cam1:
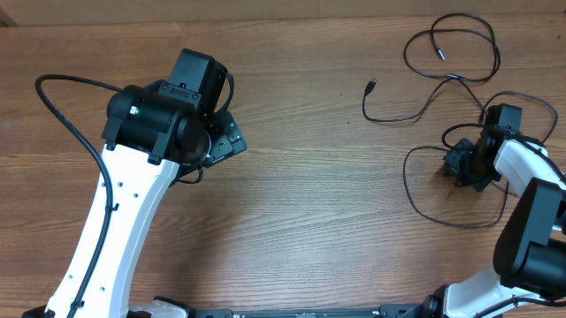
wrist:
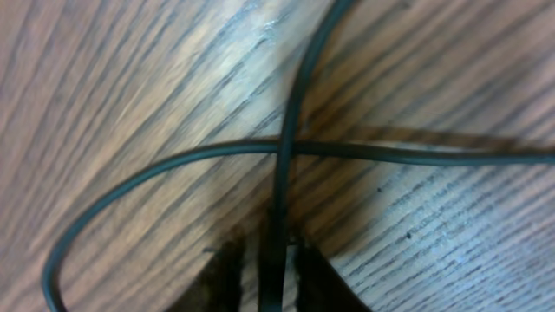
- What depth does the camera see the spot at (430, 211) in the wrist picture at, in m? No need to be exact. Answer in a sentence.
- The distance between the lens and the spot at (430, 211) in the wrist picture is 0.09 meters.
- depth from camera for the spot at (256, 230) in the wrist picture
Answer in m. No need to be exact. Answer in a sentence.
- Judging by eye, the spot at (256, 230) in the wrist picture is 0.10 meters from the camera.
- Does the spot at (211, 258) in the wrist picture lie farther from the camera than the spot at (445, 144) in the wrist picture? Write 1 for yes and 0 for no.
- 1
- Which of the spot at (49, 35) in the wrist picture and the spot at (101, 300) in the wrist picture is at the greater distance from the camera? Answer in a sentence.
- Of the two, the spot at (49, 35) in the wrist picture and the spot at (101, 300) in the wrist picture, the farther is the spot at (101, 300) in the wrist picture.
